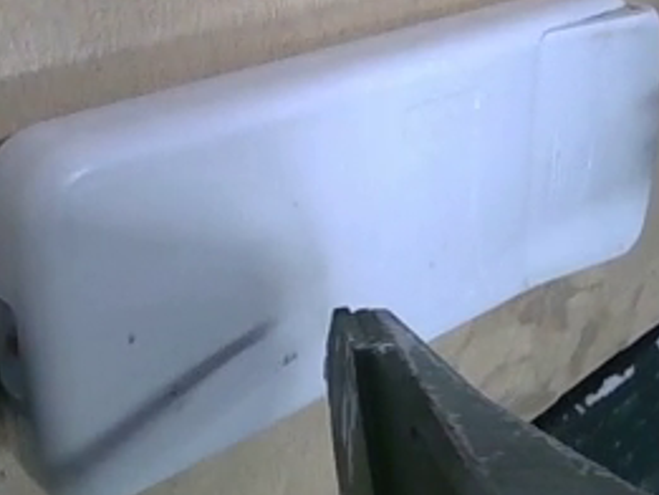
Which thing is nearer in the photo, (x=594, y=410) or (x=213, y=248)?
(x=213, y=248)

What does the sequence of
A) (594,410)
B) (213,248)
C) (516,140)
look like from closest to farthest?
(213,248), (516,140), (594,410)

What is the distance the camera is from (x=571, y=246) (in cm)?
20.9

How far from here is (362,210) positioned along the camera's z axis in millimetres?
168

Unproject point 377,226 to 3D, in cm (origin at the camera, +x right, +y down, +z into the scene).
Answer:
(0.7, -0.4, 17.1)

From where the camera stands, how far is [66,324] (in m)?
0.137

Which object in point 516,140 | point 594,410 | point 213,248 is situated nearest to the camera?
point 213,248

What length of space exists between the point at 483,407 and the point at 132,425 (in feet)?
0.189

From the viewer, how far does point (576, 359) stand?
26.6cm

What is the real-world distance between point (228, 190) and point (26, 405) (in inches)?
1.54

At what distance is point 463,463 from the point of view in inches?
3.77

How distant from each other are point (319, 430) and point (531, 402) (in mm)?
69

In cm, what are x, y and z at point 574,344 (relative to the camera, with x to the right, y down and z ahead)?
(5.6, 2.2, 26.3)

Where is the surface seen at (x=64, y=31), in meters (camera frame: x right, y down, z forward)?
(-0.036, -0.029, 0.143)

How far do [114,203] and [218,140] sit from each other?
17 millimetres

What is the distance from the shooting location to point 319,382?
17.4 cm

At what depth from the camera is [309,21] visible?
173 mm

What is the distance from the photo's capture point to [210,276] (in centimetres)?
15.0

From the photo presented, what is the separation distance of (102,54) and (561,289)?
0.137 metres

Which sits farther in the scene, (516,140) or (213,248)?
(516,140)

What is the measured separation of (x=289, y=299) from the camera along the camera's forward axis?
16.2cm

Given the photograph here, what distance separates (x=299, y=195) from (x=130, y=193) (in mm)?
30
